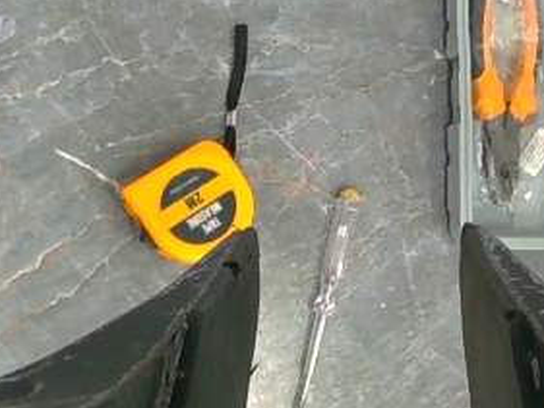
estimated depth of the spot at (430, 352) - 47.2 cm.
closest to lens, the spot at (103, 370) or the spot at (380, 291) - The spot at (103, 370).
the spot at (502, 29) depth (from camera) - 47.1 cm.
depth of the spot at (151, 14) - 42.5 cm.
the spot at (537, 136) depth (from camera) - 47.9 cm.
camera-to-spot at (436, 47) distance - 48.4 cm.
